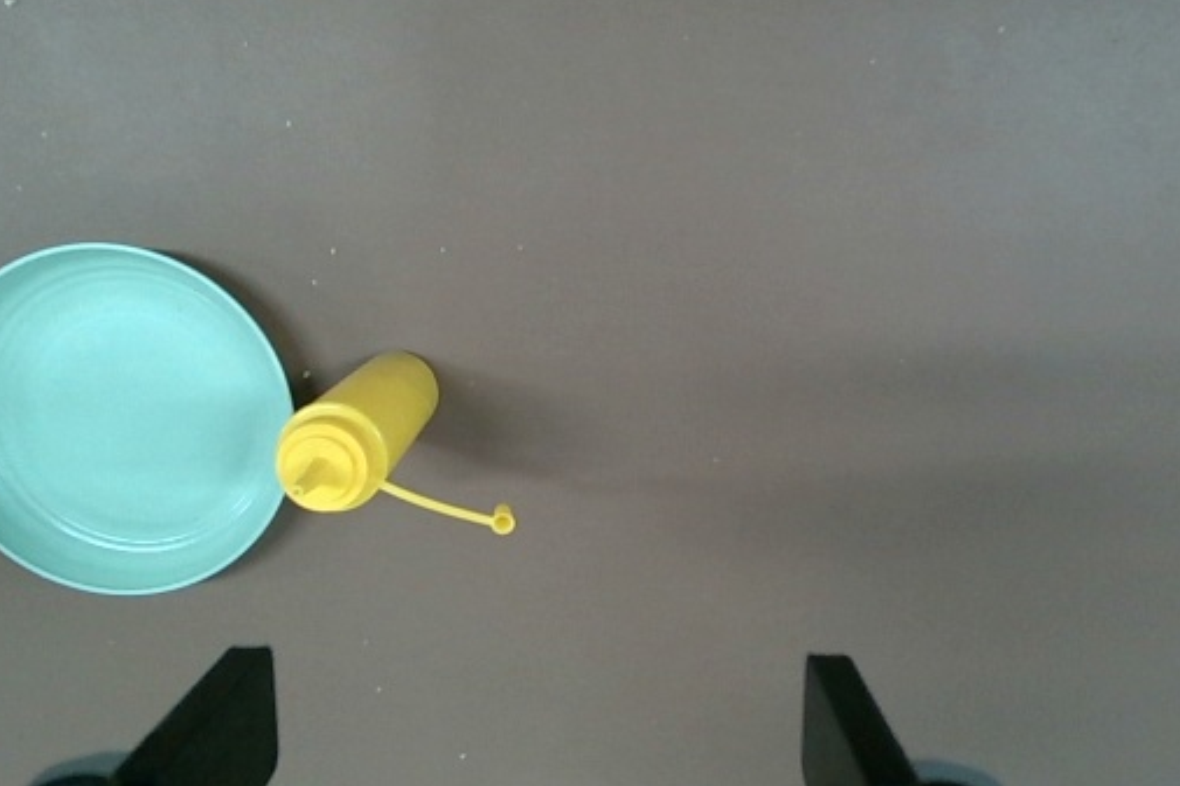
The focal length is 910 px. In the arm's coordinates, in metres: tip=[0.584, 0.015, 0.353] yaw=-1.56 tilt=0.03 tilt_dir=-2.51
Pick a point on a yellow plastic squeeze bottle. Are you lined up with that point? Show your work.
Yellow plastic squeeze bottle: pixel (339, 451)
Spot straight below the gripper: (570, 360)
Offset right in the image ~ -0.094 m
Offset up in the image ~ -0.012 m
Image right, in the arm's axes = (cos(yaw), sin(yaw)) = (cos(-1.56), sin(-1.56)) = (0.011, -1.000)
Image up, in the arm's axes = (-sin(yaw), cos(yaw)) = (1.000, 0.011)
Move = offset right * image right + offset up * image up = -0.094 * (0.011, -1.000) + (-0.012) * (1.000, 0.011) = (-0.013, 0.094) m
New position = tip + move = (0.584, 0.015) + (-0.013, 0.094) = (0.571, 0.109) m
Distance to move = sqrt((-0.013)**2 + 0.094**2) = 0.095 m
Lined up (within 0.02 m)? 0.095 >= 0.02, so no
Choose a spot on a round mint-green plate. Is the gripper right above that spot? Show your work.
Round mint-green plate: pixel (113, 397)
Spot straight below the gripper: (570, 360)
Offset right in the image ~ -0.259 m
Offset up in the image ~ -0.015 m
Image right, in the arm's axes = (cos(yaw), sin(yaw)) = (cos(-1.56), sin(-1.56)) = (0.011, -1.000)
Image up, in the arm's axes = (-sin(yaw), cos(yaw)) = (1.000, 0.011)
Move = offset right * image right + offset up * image up = -0.259 * (0.011, -1.000) + (-0.015) * (1.000, 0.011) = (-0.018, 0.259) m
New position = tip + move = (0.584, 0.015) + (-0.018, 0.259) = (0.566, 0.274) m
Distance to move = sqrt((-0.018)**2 + 0.259**2) = 0.260 m
Lined up (within 0.02 m)? 0.260 >= 0.02, so no
